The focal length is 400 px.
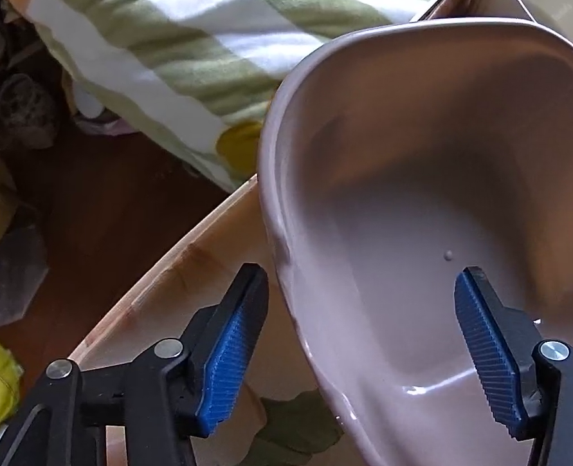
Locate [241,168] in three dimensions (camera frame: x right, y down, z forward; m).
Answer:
(-0.052, -0.072, 0.445)

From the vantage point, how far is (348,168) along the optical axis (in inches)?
5.87

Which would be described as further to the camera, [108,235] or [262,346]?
[108,235]

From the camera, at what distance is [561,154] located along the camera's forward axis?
13.7 cm

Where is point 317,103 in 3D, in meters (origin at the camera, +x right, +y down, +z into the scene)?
(0.008, -0.038, 0.111)

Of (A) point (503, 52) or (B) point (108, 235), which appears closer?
(A) point (503, 52)

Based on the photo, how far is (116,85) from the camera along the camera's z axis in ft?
1.421

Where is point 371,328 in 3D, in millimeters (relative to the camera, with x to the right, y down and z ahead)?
(31, 37, 145)

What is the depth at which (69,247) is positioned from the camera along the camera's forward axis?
811 mm

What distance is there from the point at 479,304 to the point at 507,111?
0.322ft

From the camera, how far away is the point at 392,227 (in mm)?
154

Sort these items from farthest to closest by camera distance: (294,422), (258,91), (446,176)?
(258,91) → (446,176) → (294,422)

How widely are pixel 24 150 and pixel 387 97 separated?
995 mm

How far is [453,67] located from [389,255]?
76 millimetres

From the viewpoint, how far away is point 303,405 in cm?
14.1

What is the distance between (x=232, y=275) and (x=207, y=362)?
0.065 meters

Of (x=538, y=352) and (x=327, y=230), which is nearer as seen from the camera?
(x=538, y=352)

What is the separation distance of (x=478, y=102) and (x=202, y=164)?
39.3 cm

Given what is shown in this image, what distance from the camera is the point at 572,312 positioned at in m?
0.134

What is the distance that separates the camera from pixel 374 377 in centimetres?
13.4

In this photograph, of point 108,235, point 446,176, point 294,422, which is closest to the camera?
point 294,422

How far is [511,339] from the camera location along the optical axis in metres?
0.075

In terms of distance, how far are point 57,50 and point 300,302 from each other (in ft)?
1.740
